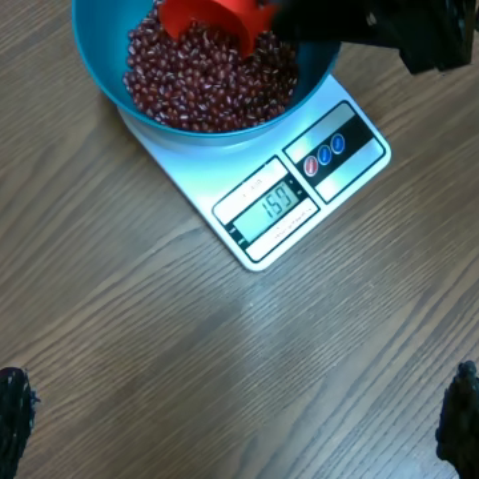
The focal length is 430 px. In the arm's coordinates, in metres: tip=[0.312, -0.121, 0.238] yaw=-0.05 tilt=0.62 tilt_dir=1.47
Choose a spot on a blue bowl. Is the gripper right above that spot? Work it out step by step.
Blue bowl: pixel (107, 19)
Where the gripper would land: (230, 334)
Offset right in the image ≈ -0.090 m
Offset up in the image ≈ 0.213 m
Image right, in the arm's axes = (cos(yaw), sin(yaw)) = (cos(-0.05), sin(-0.05)) = (0.999, -0.050)
Image up, in the arm's axes = (-sin(yaw), cos(yaw)) = (0.050, 0.999)
Move = offset right × image right + offset up × image up = -0.090 × (0.999, -0.050) + 0.213 × (0.050, 0.999) = (-0.079, 0.217) m
Target = tip + move = (0.312, -0.121) + (-0.079, 0.217) = (0.233, 0.096) m
Length of the move = √((-0.079)² + 0.217²) = 0.231 m
Lined up (within 0.02 m)? 0.231 ≥ 0.02, so no
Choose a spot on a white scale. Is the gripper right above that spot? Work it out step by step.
White scale: pixel (264, 184)
Where the gripper would land: (230, 334)
Offset right in the image ≈ 0.023 m
Offset up in the image ≈ 0.115 m
Image right, in the arm's axes = (cos(yaw), sin(yaw)) = (cos(-0.05), sin(-0.05)) = (0.999, -0.050)
Image up, in the arm's axes = (-sin(yaw), cos(yaw)) = (0.050, 0.999)
Move = offset right × image right + offset up × image up = 0.023 × (0.999, -0.050) + 0.115 × (0.050, 0.999) = (0.029, 0.114) m
Target = tip + move = (0.312, -0.121) + (0.029, 0.114) = (0.341, -0.007) m
Length of the move = √(0.029² + 0.114²) = 0.118 m
Lined up (within 0.02 m)? 0.118 ≥ 0.02, so no
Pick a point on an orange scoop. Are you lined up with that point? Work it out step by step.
Orange scoop: pixel (244, 19)
Where the gripper would land: (230, 334)
Offset right in the image ≈ 0.004 m
Offset up in the image ≈ 0.203 m
Image right, in the arm's axes = (cos(yaw), sin(yaw)) = (cos(-0.05), sin(-0.05)) = (0.999, -0.050)
Image up, in the arm's axes = (-sin(yaw), cos(yaw)) = (0.050, 0.999)
Move = offset right × image right + offset up × image up = 0.004 × (0.999, -0.050) + 0.203 × (0.050, 0.999) = (0.014, 0.203) m
Target = tip + move = (0.312, -0.121) + (0.014, 0.203) = (0.326, 0.082) m
Length of the move = √(0.014² + 0.203²) = 0.203 m
Lined up (within 0.02 m)? 0.203 ≥ 0.02, so no
